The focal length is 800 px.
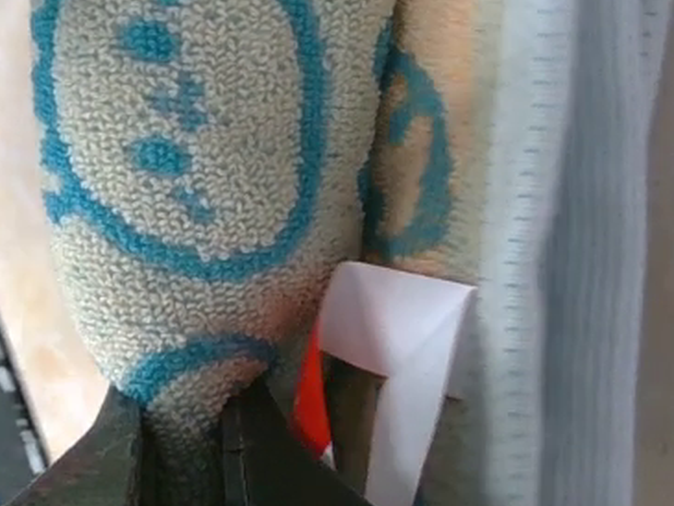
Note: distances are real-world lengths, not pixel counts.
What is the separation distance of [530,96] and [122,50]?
5.2cm

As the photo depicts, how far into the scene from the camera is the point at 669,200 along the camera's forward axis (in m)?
0.115

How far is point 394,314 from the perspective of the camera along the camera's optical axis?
0.113 meters

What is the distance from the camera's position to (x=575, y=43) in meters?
0.101

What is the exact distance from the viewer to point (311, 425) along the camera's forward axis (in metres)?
0.118

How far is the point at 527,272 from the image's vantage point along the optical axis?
10.5 cm

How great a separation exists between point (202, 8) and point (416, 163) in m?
0.037

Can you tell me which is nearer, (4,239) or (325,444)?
(325,444)

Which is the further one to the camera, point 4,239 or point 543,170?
point 4,239

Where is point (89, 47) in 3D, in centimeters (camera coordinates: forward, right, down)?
(10.2, -3.3, -2.7)

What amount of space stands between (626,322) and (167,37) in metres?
0.070

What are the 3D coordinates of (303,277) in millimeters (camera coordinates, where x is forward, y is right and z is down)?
(116, -5, 4)

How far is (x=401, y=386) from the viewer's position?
111 millimetres

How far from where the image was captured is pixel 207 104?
104mm

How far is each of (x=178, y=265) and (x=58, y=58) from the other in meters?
0.033

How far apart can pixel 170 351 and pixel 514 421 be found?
0.153ft

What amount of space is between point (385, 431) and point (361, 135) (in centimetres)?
4.2

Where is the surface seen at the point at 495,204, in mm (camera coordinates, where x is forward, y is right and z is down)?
(107, 20, -6)

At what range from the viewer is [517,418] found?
10.4cm

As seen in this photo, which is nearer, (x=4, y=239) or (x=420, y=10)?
(x=420, y=10)

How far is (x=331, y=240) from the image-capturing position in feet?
0.385
